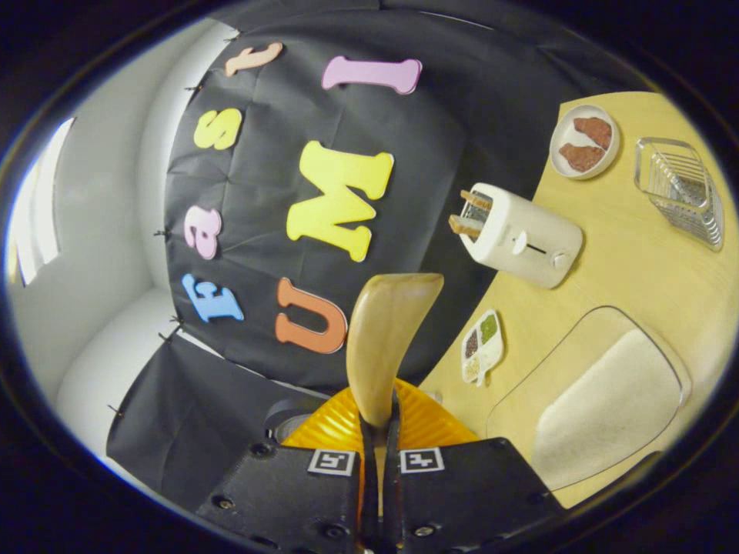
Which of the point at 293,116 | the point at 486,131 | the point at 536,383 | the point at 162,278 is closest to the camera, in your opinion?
the point at 536,383

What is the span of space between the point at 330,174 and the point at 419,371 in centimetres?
85.6

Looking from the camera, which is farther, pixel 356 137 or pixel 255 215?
pixel 255 215

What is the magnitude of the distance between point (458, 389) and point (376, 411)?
0.61 m

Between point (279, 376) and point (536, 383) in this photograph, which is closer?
point (536, 383)

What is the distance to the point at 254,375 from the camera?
102.1 centimetres

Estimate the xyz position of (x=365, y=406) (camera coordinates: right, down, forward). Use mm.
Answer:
(-2, 62, 92)

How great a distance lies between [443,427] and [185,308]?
1.43 metres

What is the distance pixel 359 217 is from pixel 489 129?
492 mm

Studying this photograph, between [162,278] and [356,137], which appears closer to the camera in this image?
[356,137]

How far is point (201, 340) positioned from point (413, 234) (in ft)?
4.13

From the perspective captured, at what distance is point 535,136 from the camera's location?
487mm

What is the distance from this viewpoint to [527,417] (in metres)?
0.28

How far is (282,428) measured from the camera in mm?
350

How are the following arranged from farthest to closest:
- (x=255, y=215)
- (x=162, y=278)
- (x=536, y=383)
(x=162, y=278), (x=255, y=215), (x=536, y=383)

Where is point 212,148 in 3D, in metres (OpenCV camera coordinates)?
(-0.608, -0.567, 0.697)

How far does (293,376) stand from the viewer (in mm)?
1016

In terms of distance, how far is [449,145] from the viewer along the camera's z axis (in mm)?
567

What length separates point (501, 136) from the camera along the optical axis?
0.52m

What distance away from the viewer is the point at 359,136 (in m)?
0.61

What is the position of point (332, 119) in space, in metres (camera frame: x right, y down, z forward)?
(-0.110, -0.535, 0.599)

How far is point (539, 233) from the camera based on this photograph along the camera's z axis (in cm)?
30.1

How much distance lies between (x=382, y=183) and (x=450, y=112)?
0.32 metres
